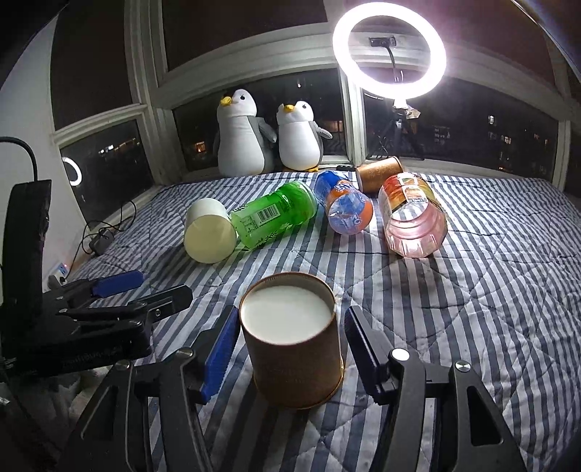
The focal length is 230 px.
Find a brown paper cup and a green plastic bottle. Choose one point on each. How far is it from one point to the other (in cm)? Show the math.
Brown paper cup: at (299, 374), depth ≈ 11.1 cm
Green plastic bottle: at (265, 218), depth ≈ 29.8 cm
Gap across the image ≈ 11.9 cm
Depth gap = 29.8 - 11.1 = 18.7 cm
Total distance = sqrt(gap across the image^2 + depth gap^2) = sqrt(11.9^2 + 18.7^2) = 22.2 cm
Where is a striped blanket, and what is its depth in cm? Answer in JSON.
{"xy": [467, 312], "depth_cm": 17.2}
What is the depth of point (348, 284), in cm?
23.6
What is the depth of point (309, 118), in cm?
52.2
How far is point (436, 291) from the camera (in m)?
0.203
